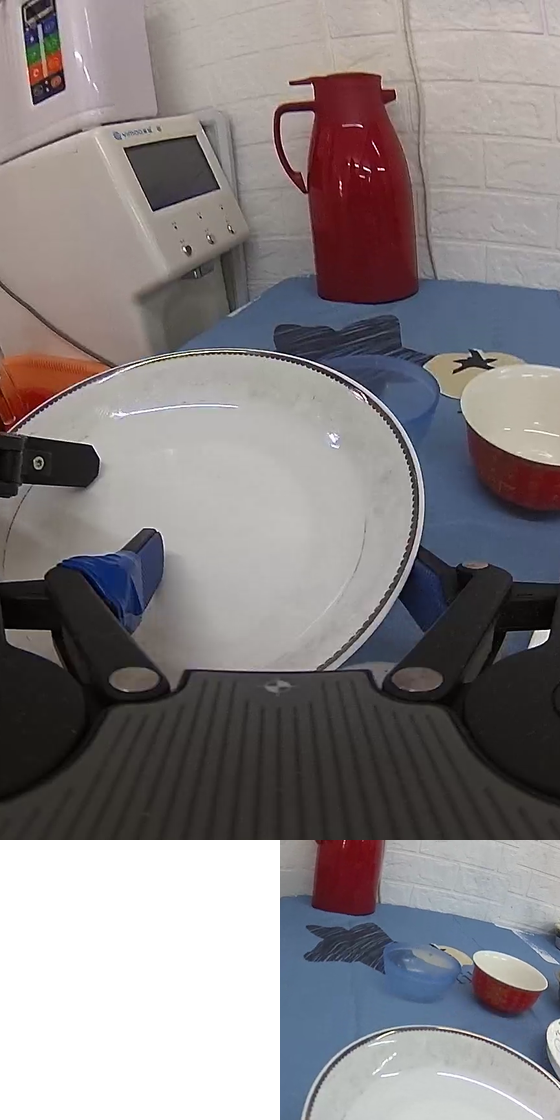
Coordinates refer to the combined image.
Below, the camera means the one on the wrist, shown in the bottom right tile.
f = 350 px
**Question:** distance camera the large white plate at [457, 1109]
A) 3.5 in
B) 16.2 in
C) 7.6 in
D) 34.8 in
**Answer:** C) 7.6 in

**Question:** Depth difference? the surface at [417, 894] vs. the surface at [348, 995].
A) 16.8 in
B) 10.6 in
**Answer:** A) 16.8 in

**Question:** If I'm looking through this camera, how far away is the surface at [441, 1107]?
A) 2.5 in
B) 4.3 in
C) 7.5 in
D) 1.5 in
**Answer:** C) 7.5 in

**Question:** Distance between the surface at [513, 849] and the large white plate at [457, 1109] please
A) 59.5 in
B) 31.1 in
**Answer:** B) 31.1 in

